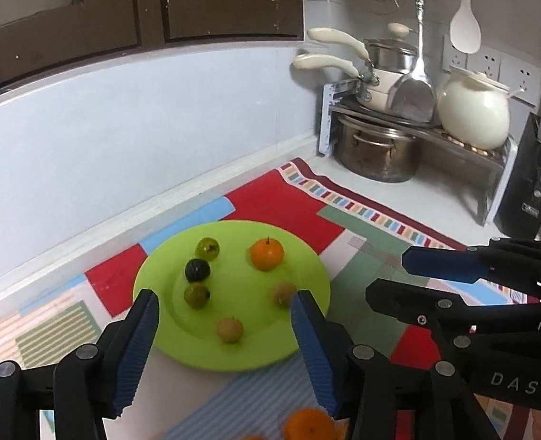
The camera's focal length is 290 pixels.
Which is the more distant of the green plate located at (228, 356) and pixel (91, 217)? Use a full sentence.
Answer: Ranking the green plate located at (228, 356) and pixel (91, 217) by depth, the farther comes out as pixel (91, 217).
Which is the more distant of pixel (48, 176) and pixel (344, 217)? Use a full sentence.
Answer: Ranking pixel (48, 176) and pixel (344, 217) by depth, the farther comes out as pixel (344, 217).
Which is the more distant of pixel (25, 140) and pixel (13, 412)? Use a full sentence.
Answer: Ranking pixel (25, 140) and pixel (13, 412) by depth, the farther comes out as pixel (25, 140).
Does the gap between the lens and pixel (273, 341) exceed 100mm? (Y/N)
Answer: Y
